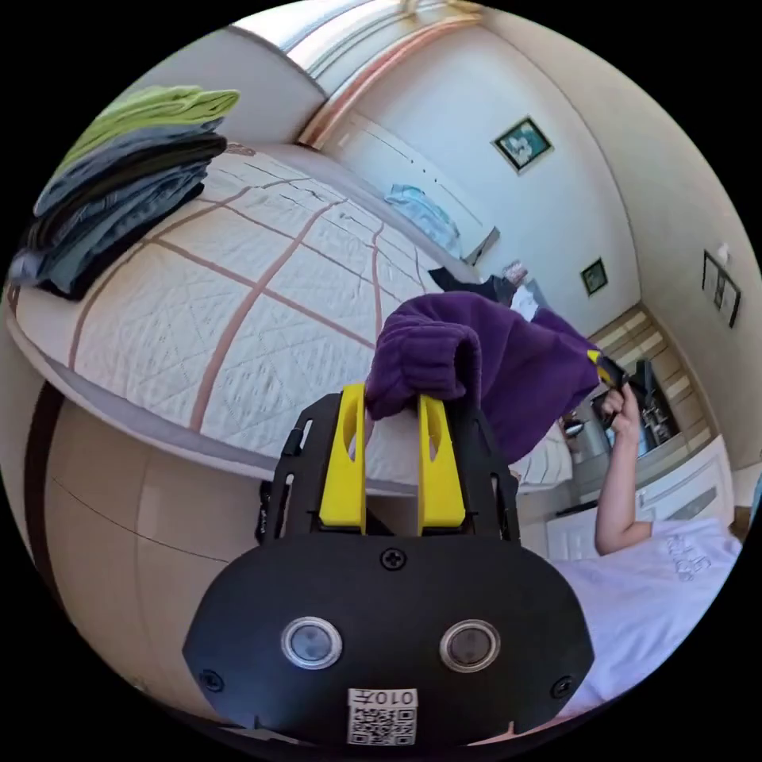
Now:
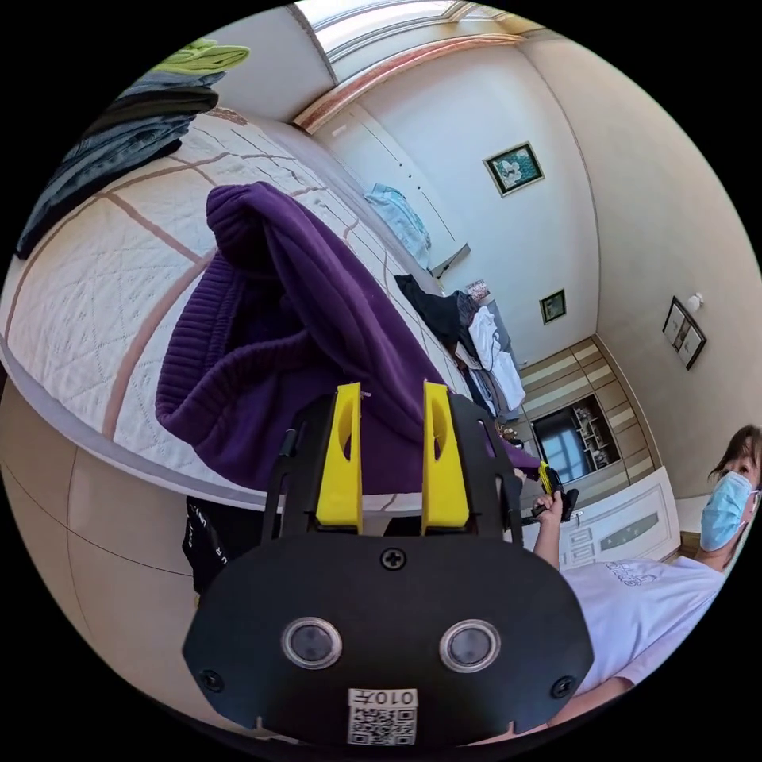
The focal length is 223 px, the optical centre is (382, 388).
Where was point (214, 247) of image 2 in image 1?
[264, 272]
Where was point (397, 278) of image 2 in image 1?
[431, 272]
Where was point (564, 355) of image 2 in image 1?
[614, 327]
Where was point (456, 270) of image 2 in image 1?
[490, 254]
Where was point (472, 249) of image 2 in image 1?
[502, 231]
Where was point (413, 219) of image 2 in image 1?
[437, 212]
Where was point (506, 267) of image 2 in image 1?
[538, 243]
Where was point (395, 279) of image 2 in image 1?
[429, 273]
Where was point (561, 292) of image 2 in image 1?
[599, 261]
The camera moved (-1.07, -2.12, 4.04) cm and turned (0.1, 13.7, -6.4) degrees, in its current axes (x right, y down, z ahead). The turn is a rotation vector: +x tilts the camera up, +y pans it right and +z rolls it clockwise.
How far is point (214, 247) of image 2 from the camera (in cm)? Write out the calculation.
In image 1: (264, 272)
Lens distortion: too large to triangulate
Depth by eye ≈ 18.5 cm
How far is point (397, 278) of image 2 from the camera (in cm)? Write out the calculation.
In image 1: (431, 272)
Lens distortion: too large to triangulate
Depth by eye ≈ 82.9 cm
